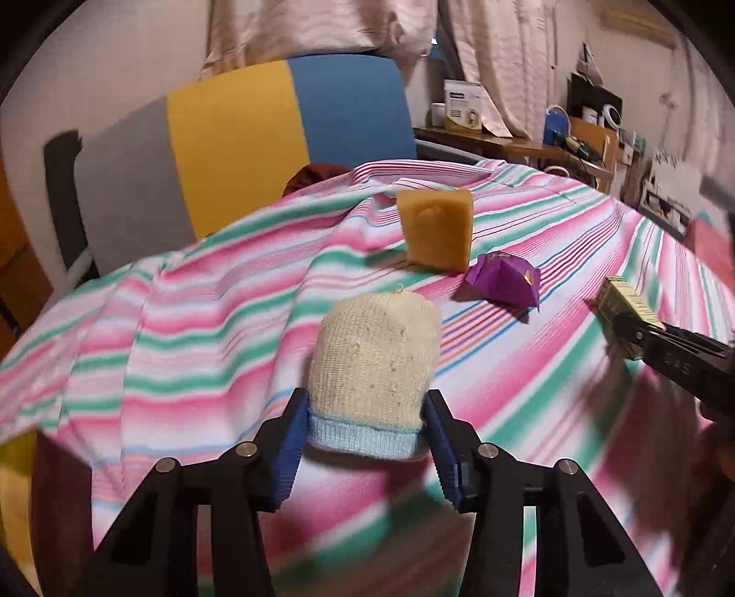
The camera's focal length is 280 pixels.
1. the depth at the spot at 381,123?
72.4 centimetres
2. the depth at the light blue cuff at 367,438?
10.2 centimetres
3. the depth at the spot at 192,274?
25.5 centimetres
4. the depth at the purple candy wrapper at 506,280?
18.5 centimetres
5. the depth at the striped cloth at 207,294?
23.9 centimetres
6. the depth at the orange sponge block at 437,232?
19.8 centimetres
